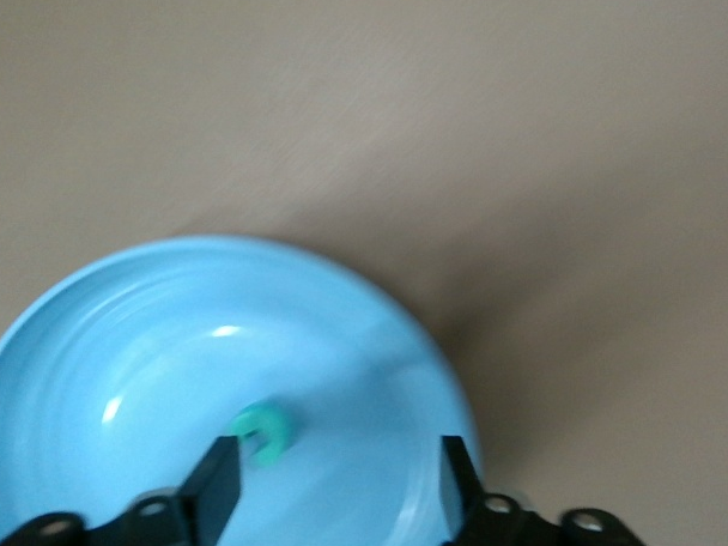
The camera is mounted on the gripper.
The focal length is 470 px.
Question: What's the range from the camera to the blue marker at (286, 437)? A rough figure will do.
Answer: not visible

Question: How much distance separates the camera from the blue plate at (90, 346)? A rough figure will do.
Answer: around 19 cm

